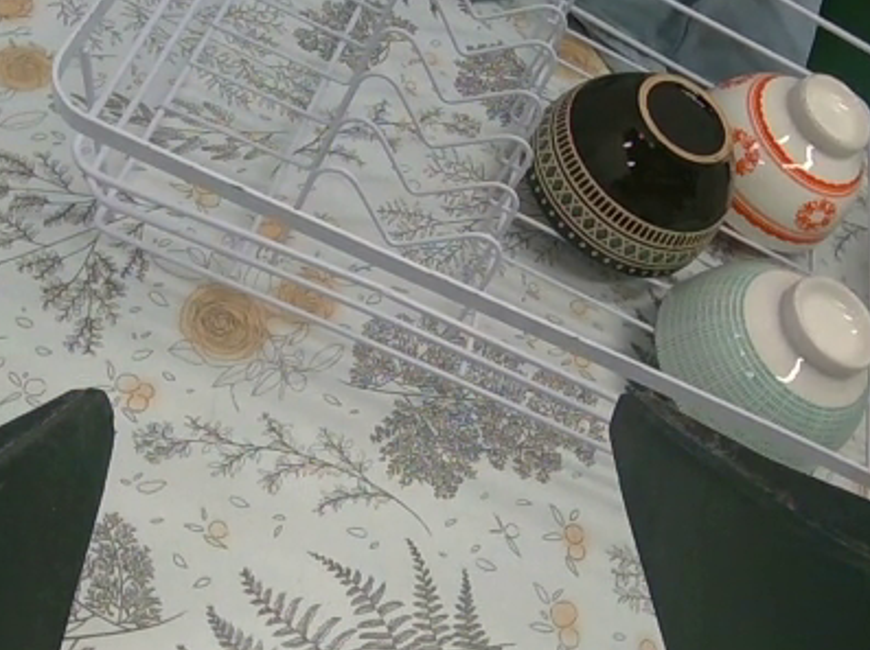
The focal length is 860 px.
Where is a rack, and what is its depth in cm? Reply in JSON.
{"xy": [294, 103], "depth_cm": 45.3}
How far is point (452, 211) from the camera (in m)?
0.45
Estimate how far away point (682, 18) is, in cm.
51.7
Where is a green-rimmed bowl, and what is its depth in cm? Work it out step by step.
Pixel: (776, 340)
Edges: (671, 290), (865, 380)
Span in pixels = √((865 - 671)² + (380 - 290)²) = 214 px
Actual span ≈ 9.6 cm
Depth = focal length · actual span / span in pixels = 860 · 9.6 / 214 = 38.6 cm
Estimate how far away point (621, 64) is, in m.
0.54
